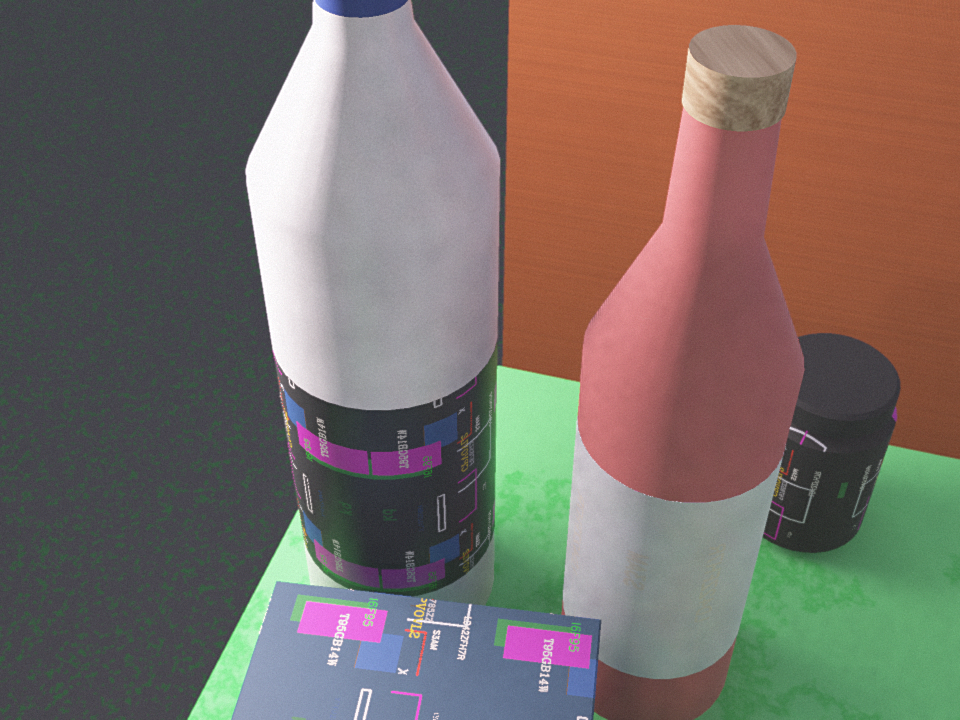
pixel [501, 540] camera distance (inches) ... 23
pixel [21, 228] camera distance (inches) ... 85
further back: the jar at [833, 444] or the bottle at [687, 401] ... jar
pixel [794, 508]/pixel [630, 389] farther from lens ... pixel [794, 508]
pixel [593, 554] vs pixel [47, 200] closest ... pixel [593, 554]
